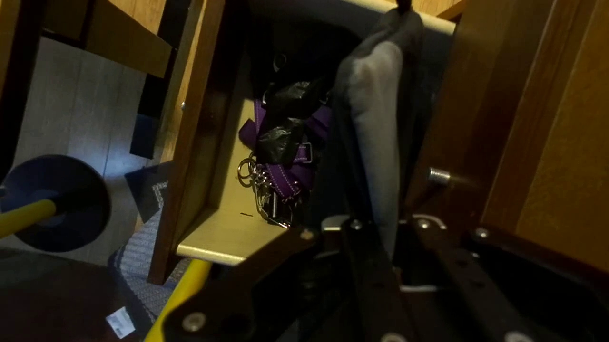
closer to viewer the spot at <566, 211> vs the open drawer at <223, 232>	The spot at <566, 211>.
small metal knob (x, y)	<439, 175>
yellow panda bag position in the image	Not in view.
